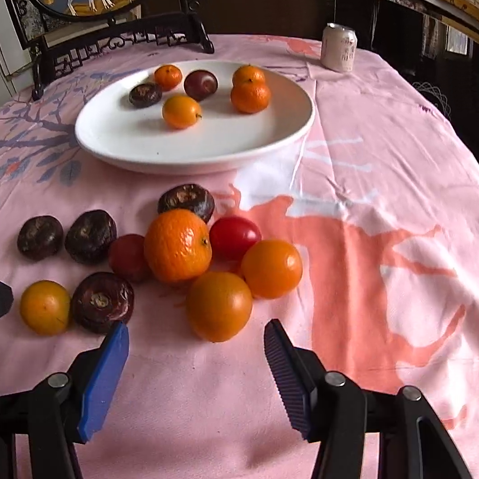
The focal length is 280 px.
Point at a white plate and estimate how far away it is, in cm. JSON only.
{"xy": [121, 136], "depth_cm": 27.5}
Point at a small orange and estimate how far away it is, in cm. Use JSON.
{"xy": [45, 306], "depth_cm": 14.8}
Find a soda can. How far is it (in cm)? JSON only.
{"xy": [339, 47], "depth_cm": 33.8}
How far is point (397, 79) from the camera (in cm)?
36.0
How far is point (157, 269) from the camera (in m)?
0.158
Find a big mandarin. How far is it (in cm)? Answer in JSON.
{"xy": [177, 244], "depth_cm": 15.3}
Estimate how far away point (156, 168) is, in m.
0.206
